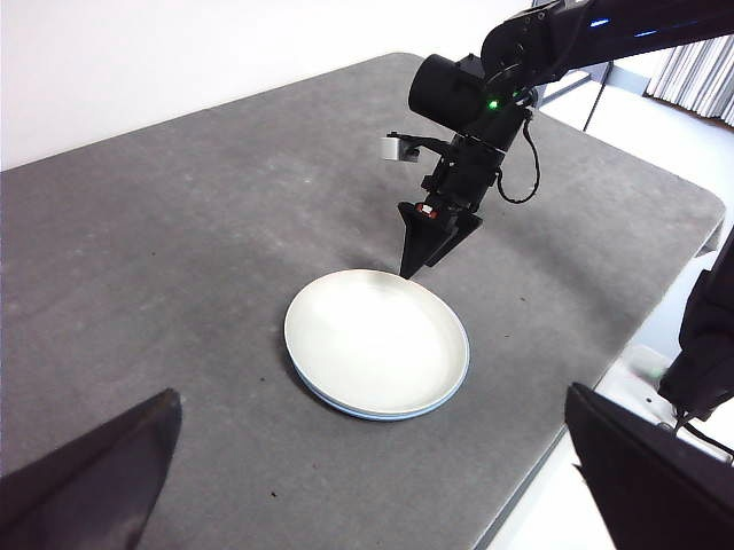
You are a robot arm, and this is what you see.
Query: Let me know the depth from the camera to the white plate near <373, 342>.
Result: about 593 millimeters
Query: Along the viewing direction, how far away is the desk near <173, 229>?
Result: about 704 millimeters
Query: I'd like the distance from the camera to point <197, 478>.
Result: about 465 millimeters
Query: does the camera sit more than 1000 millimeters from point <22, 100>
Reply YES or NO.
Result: NO
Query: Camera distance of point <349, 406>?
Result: about 517 millimeters
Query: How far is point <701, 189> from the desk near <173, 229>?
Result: about 903 millimeters
